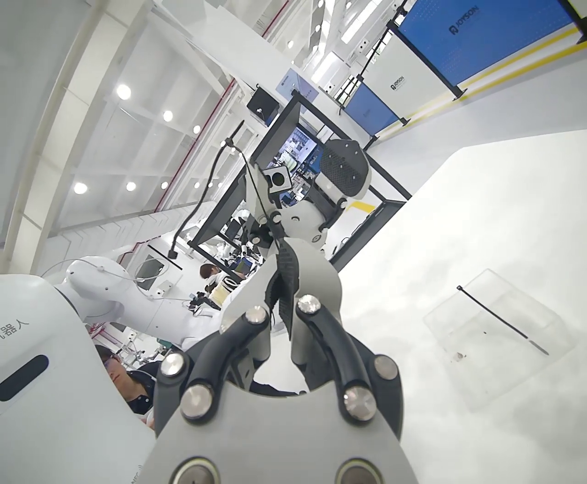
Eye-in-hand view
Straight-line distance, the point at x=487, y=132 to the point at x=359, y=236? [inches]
About 60in apart.
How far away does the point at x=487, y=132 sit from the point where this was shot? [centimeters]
I'd say 164cm.
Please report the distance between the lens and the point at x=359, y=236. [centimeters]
Looks like 124cm.
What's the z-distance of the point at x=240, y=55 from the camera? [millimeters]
Looks like 2867mm.
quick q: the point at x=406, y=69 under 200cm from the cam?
no
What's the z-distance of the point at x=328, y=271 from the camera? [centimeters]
I'd estimate 10cm.
